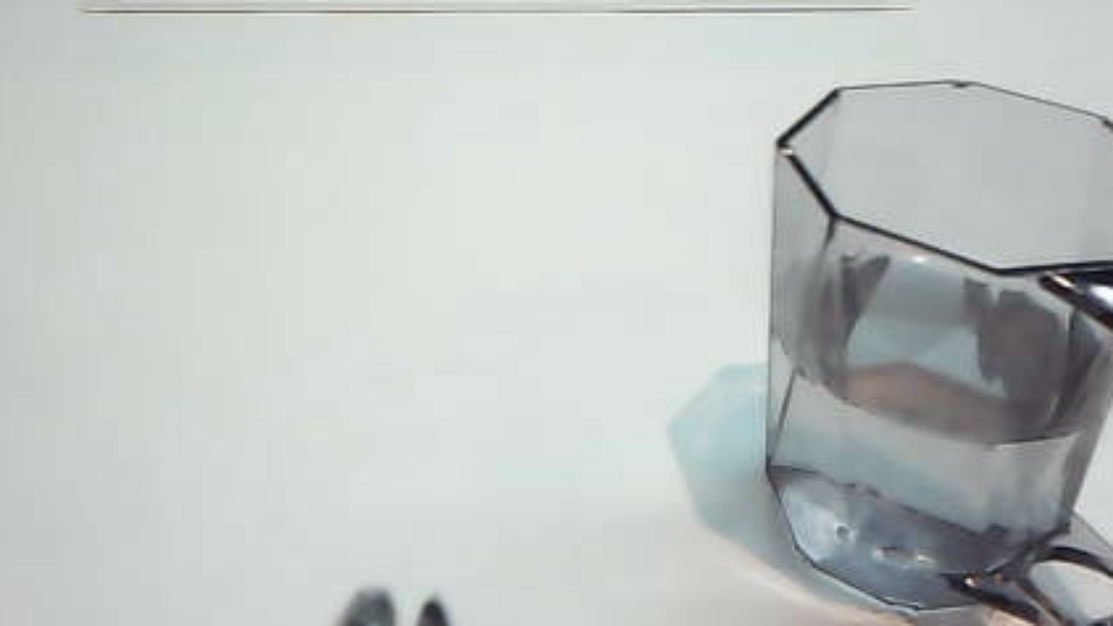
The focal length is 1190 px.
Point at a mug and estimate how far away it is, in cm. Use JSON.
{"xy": [951, 382], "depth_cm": 24.8}
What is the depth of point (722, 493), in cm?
32.0
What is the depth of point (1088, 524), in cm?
29.0
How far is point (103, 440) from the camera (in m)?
0.34
